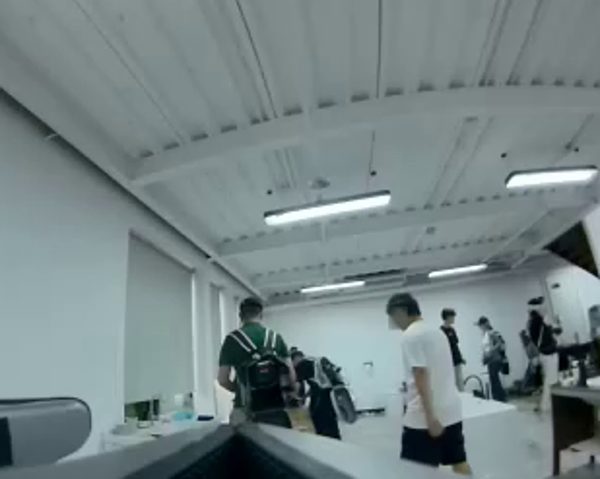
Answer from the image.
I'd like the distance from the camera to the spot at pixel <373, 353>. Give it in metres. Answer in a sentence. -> The camera is 4.77 m from the spot at pixel <373, 353>.
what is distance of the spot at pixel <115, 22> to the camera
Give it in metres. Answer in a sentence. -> That's 1.14 m.
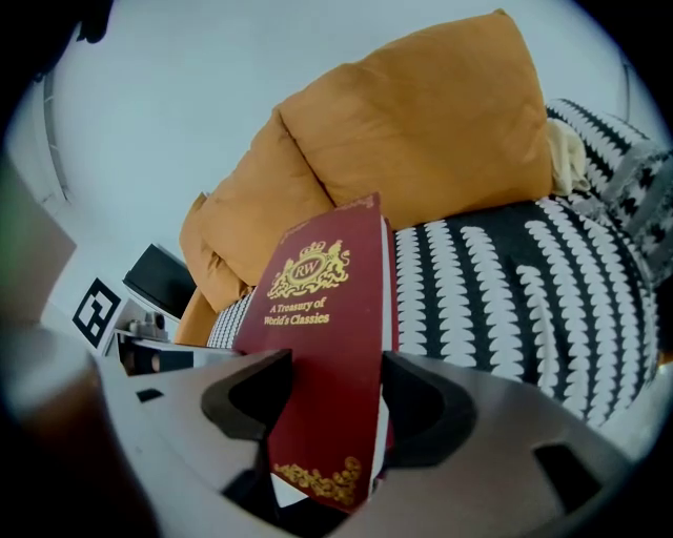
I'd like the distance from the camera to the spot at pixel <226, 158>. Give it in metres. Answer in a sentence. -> The camera is 0.41 m from the spot at pixel <226, 158>.
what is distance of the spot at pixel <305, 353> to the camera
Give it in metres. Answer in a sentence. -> That's 0.10 m.
